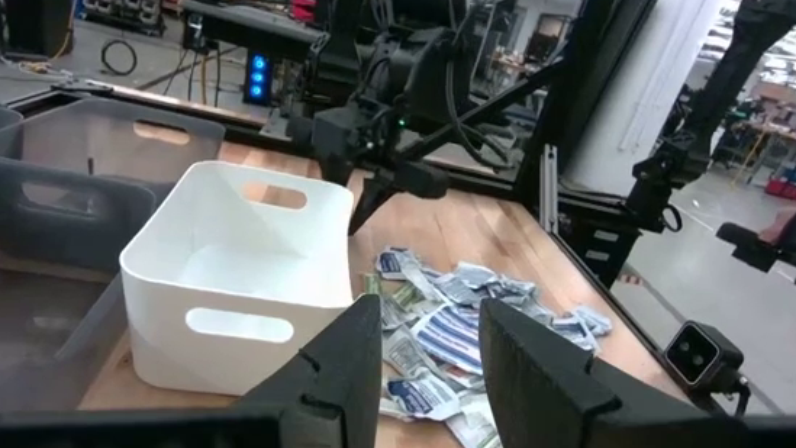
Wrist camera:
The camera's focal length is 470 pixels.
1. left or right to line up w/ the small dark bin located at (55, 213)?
Should be left.
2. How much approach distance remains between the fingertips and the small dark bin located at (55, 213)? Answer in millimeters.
The small dark bin located at (55, 213) is 240 mm ahead.
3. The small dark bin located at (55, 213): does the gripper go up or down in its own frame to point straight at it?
In the end effector's frame, pointing straight at the small dark bin located at (55, 213) requires the gripper to move down.
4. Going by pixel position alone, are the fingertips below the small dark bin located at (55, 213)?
Yes.
